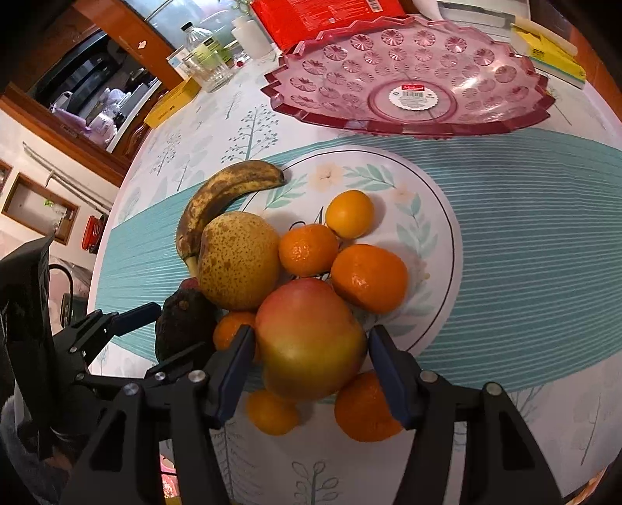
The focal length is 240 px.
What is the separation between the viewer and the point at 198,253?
222mm

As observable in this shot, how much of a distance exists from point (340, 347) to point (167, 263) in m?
0.248

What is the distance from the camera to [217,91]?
1.272ft

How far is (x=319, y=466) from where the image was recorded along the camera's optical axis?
12.9cm

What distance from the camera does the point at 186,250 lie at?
213mm

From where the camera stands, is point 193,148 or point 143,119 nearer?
point 193,148

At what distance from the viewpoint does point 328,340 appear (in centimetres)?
9.5

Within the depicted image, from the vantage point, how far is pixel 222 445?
0.522ft

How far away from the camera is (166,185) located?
317 mm

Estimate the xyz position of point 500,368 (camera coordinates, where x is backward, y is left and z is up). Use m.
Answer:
(-0.107, -0.122, -0.066)

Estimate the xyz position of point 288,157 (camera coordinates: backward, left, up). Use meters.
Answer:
(-0.224, 0.024, 0.113)

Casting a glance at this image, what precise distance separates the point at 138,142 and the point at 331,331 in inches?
65.70

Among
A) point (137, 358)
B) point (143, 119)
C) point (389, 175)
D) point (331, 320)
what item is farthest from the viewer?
point (143, 119)

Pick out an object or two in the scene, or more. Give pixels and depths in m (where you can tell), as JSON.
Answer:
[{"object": "flowered plate", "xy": [428, 218], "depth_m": 0.155}, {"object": "red-and-yellow apple", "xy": [311, 338], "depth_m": 0.095}, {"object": "pink glass bowl", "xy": [412, 74]}, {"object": "speckled pear", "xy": [239, 260], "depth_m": 0.140}, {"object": "spotted banana", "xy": [226, 194], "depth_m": 0.216}]

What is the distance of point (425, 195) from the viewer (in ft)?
0.526

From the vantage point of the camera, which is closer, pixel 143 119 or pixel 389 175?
pixel 389 175

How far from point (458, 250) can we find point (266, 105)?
311mm

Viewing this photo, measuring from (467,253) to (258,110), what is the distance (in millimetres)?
319
